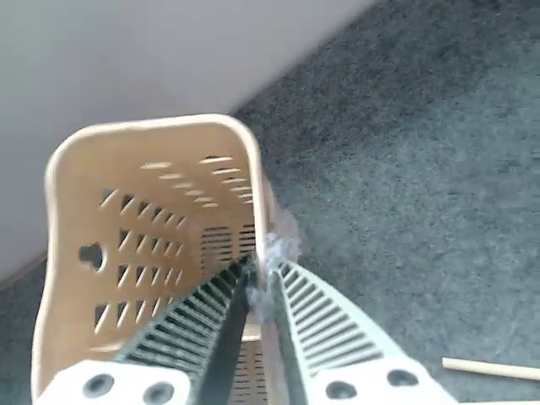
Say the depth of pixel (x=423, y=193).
Roughly 24.9 centimetres from the viewpoint.

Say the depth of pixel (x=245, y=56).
Roughly 30.2 centimetres from the viewpoint.

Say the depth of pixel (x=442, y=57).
Roughly 26.3 centimetres from the viewpoint.

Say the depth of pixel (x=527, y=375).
Roughly 20.1 centimetres from the viewpoint.

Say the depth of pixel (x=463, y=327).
Roughly 22.2 centimetres from the viewpoint.

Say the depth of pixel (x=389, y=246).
Roughly 25.1 centimetres from the viewpoint.

